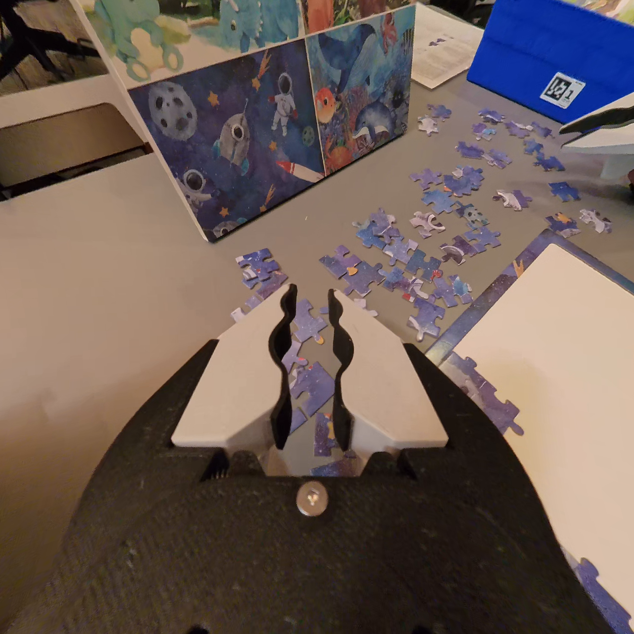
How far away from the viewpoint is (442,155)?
0.340 m

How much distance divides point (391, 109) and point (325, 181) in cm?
12.2

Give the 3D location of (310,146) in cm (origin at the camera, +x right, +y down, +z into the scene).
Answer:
(-0.6, -17.2, 26.7)

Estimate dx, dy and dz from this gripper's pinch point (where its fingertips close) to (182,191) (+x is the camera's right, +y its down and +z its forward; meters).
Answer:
(-0.106, -0.084, 0.056)

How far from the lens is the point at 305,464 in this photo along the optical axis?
176 mm

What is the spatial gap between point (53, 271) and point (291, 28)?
274 millimetres

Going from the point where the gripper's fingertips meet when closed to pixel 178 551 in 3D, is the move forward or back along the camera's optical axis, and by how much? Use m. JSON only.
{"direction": "back", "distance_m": 0.109}

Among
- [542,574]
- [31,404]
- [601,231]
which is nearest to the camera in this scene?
[542,574]

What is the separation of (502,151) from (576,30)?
15.7 centimetres

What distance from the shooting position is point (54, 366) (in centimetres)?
18.9

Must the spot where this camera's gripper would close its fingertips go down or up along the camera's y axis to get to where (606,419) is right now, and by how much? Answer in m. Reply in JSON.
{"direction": "down", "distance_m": 0.094}

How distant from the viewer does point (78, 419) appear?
0.176 meters

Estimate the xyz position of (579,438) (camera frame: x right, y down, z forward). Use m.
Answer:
(0.194, 0.090, 0.197)

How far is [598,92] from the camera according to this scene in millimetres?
355

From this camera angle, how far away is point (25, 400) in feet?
0.583

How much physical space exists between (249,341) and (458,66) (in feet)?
2.000

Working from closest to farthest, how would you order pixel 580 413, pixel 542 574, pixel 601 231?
1. pixel 542 574
2. pixel 580 413
3. pixel 601 231

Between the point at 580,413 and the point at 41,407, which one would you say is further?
the point at 580,413

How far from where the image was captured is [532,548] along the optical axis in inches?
1.86

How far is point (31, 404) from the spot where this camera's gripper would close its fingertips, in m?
0.205

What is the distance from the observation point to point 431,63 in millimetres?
444

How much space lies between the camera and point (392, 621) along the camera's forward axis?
3.7cm

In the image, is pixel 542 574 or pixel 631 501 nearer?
pixel 542 574

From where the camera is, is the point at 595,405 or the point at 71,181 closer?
the point at 595,405

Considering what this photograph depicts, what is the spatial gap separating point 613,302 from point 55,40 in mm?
2448

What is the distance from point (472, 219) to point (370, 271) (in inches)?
5.63

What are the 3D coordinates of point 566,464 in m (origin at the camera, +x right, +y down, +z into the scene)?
(0.177, 0.105, 0.188)
